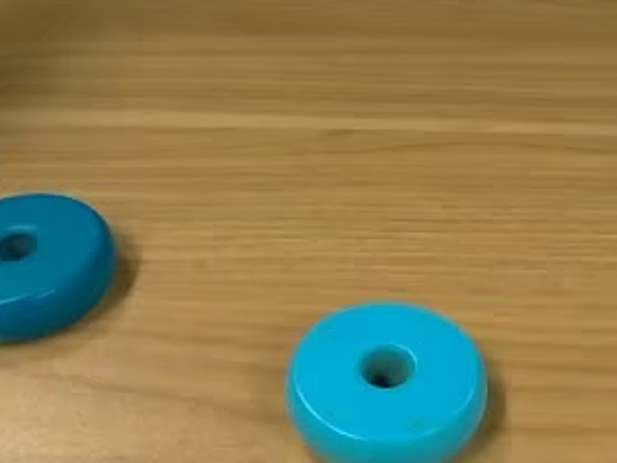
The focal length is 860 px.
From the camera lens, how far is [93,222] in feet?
1.089

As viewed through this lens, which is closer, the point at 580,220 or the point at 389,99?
the point at 580,220

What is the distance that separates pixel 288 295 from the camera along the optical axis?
326mm

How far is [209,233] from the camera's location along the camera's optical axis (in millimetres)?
356

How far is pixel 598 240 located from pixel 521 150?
69 millimetres

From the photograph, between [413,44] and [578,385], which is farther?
[413,44]

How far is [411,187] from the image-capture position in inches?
14.69

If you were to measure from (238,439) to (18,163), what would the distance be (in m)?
0.191

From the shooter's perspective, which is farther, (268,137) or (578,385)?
(268,137)

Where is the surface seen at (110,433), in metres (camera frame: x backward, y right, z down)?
(-0.282, -0.062, 0.064)

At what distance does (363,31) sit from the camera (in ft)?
1.602

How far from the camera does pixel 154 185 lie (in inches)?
15.12

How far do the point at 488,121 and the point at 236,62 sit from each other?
0.470ft

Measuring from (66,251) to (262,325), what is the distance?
0.076m

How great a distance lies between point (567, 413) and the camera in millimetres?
275

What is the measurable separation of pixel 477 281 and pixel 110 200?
16.1cm

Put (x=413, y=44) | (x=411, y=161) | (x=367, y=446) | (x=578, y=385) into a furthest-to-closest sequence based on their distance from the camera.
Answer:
(x=413, y=44), (x=411, y=161), (x=578, y=385), (x=367, y=446)

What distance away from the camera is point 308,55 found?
18.47 inches

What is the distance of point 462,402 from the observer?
0.257m

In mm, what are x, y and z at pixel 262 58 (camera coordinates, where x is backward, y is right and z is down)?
(-469, -24, -95)

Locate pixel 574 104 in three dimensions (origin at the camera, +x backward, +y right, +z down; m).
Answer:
(-0.419, 0.135, -0.065)

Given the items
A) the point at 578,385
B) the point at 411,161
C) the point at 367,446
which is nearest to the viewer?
the point at 367,446

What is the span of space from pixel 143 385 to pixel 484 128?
0.205 m
